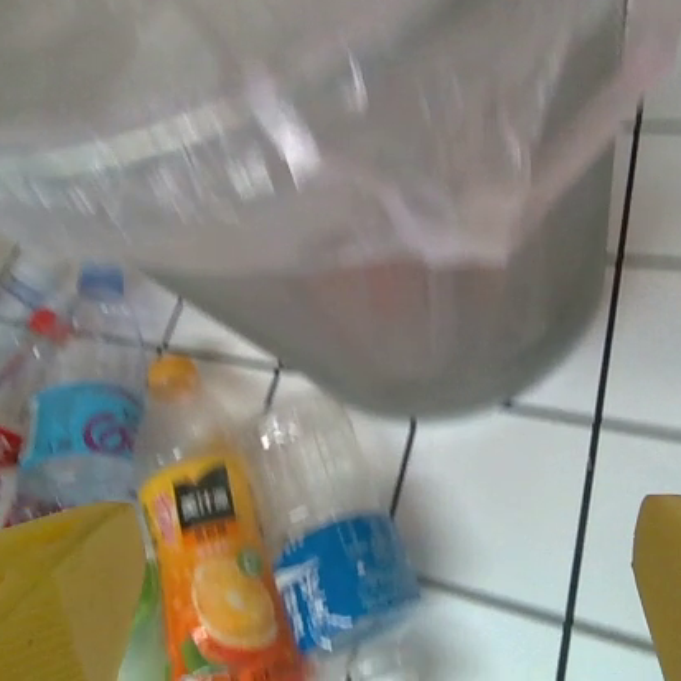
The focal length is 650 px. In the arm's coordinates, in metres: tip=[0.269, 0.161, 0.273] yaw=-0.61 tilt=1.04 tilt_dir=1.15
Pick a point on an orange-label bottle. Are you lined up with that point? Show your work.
Orange-label bottle: at (228, 632)
Going straight down, the gripper lands at: (564, 637)
Gap right in the image ≈ -0.147 m
Gap up in the image ≈ 0.004 m
Image right, in the arm's axes = (cos(yaw), sin(yaw)) = (cos(-0.61), sin(-0.61)) = (0.820, -0.573)
Image up, in the arm's axes = (-sin(yaw), cos(yaw)) = (0.573, 0.820)
Move = gap right × image right + gap up × image up = -0.147 × (0.820, -0.573) + 0.004 × (0.573, 0.820) = (-0.118, 0.088) m
Target = tip + move = (0.269, 0.161) + (-0.118, 0.088) = (0.151, 0.249) m
Length of the move = √((-0.118)² + 0.088²) = 0.147 m
Lined up (within 0.02 m)? 0.147 ≥ 0.02, so no
